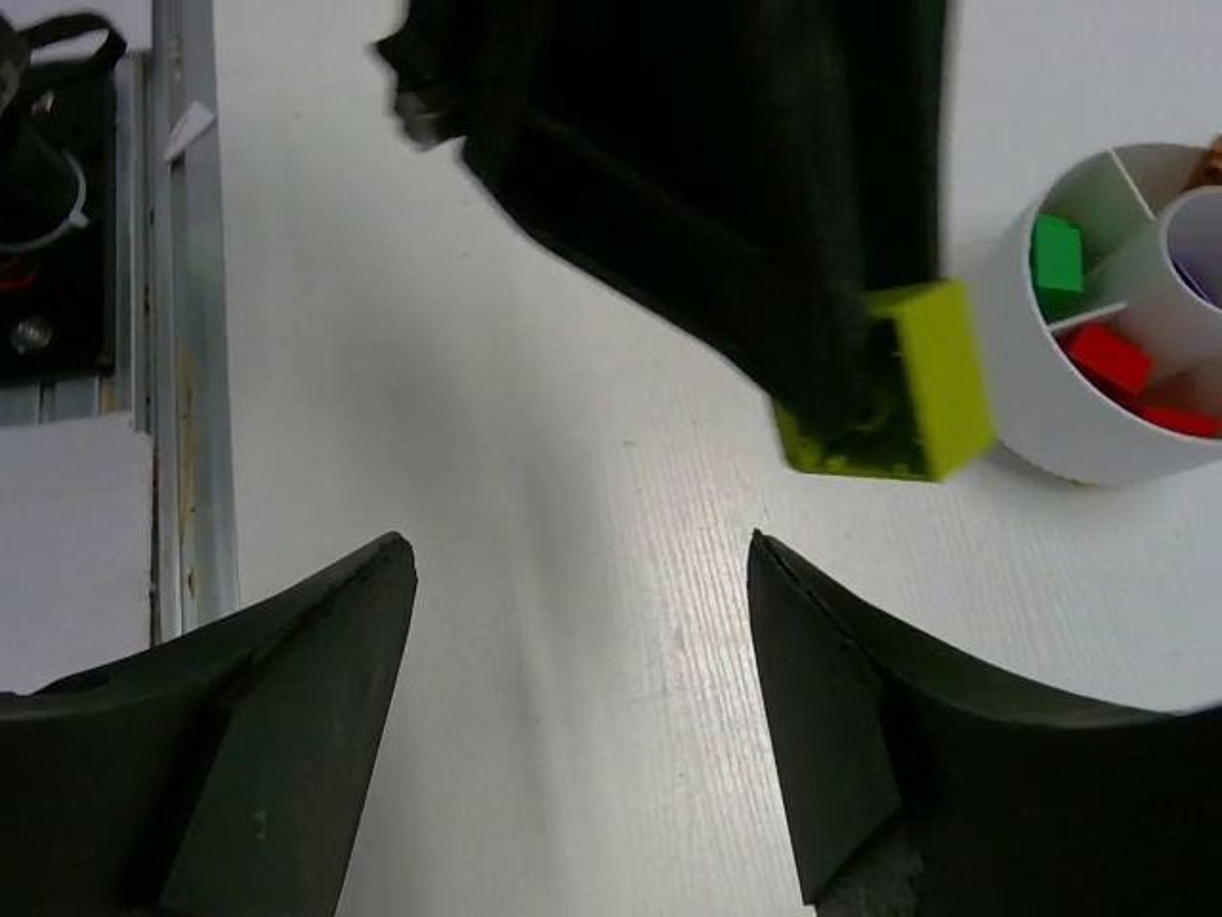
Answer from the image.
In camera coordinates, the red lego at (1114, 362) has a depth of 31.4 cm.
In this image, the depth of the green lego at (1058, 277) is roughly 32.4 cm.
The overall length of the red lego at (1114, 362) works out to 3.6 cm.
